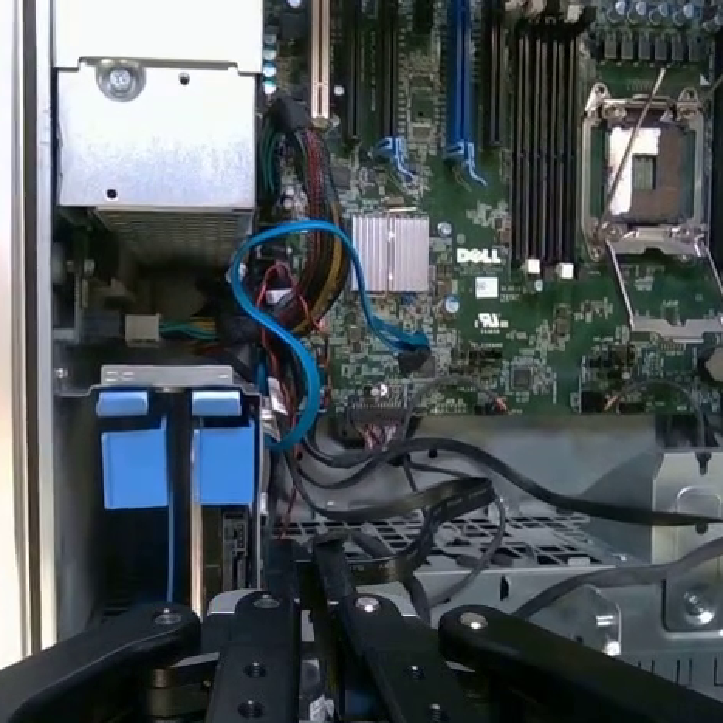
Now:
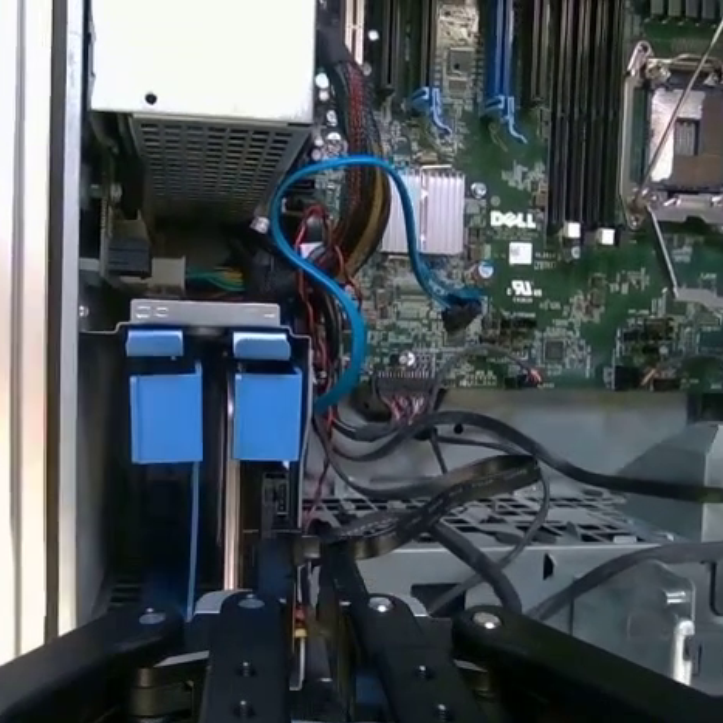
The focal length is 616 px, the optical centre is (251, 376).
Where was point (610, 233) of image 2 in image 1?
[570, 267]
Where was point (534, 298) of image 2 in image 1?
[501, 329]
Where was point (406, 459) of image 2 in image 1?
[384, 481]
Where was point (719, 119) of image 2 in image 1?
[675, 154]
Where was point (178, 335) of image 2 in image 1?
[143, 396]
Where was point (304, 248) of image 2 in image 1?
[275, 295]
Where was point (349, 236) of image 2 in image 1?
[312, 286]
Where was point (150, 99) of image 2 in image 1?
[111, 194]
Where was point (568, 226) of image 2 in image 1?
[528, 263]
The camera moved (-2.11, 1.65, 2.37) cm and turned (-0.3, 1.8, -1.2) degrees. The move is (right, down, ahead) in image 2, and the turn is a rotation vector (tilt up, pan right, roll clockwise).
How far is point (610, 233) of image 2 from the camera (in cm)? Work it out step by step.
Match in image 1: (570, 267)
Lens distortion: small
Without the rotation = (570, 267) rotated by (0.3, -1.8, 1.2) degrees = (548, 272)
Disparity in x = 548 − 610 = -62 px
Pixels from centre = 548 − 251 = 297 px
Depth = (focal length × move right − pixels from centre × move ahead) / disparity = (616 × (-2.11) − 297 × 2.37) / (-62) = (-1299.76 − 703.89) / (-62) = -2003.65 / (-62) = 32.3 cm
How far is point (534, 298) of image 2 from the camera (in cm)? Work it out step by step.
Match in image 1: (501, 329)
Lens distortion: small
Without the rotation = (501, 329) rotated by (0.3, -1.8, 1.2) degrees = (480, 331)
Disparity in x = 480 − 534 = -54 px
Pixels from centre = 480 − 251 = 229 px
Depth = (focal length × move right − pixels from centre × move ahead) / disparity = (616 × (-2.11) − 229 × 2.37) / (-54) = (-1299.76 − 542.73) / (-54) = -1842.49 / (-54) = 34.1 cm
